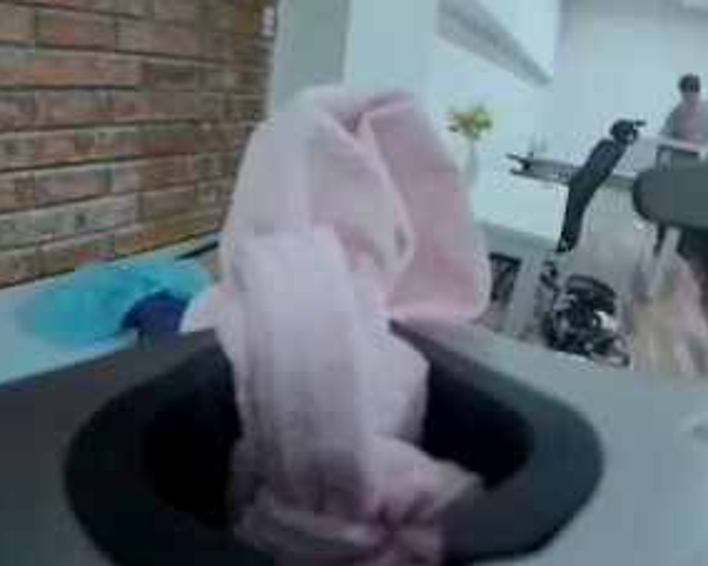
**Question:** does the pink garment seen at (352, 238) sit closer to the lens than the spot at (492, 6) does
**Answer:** Yes.

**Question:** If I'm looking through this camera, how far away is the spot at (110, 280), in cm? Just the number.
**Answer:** 46.3

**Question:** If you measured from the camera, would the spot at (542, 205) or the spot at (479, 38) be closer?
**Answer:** spot at (542, 205)

